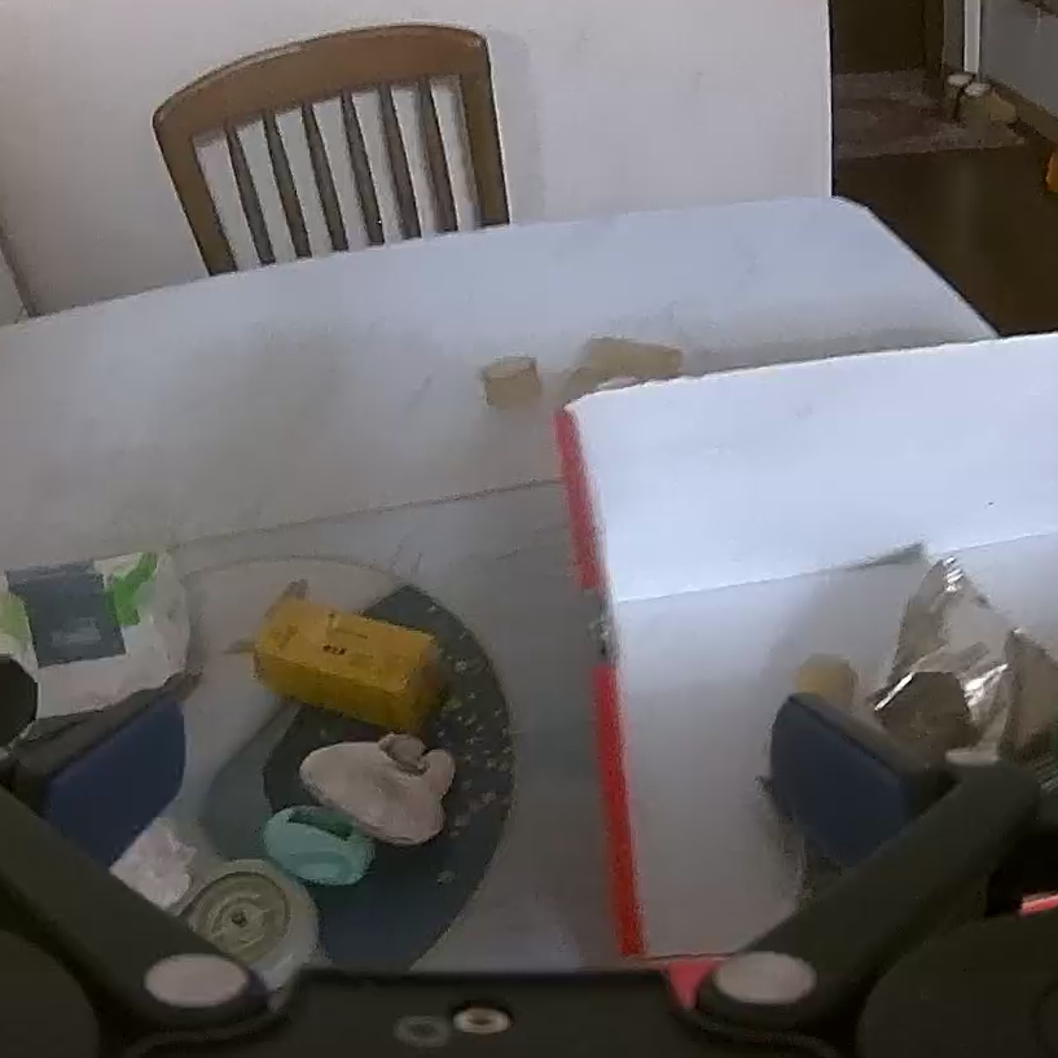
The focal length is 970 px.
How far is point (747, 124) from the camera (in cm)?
135.8
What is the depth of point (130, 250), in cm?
138.0
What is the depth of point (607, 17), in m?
1.24
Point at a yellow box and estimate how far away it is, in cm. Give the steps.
Pixel: (343, 661)
Endpoints: (335, 711), (362, 615)
Size in pixels = sqrt((362 - 335)**2 + (711 - 615)**2) = 100 px
Actual size ~ 4.1 cm
Depth = focal length * actual size / size in pixels = 970 * 4.1 / 100 = 39.8 cm
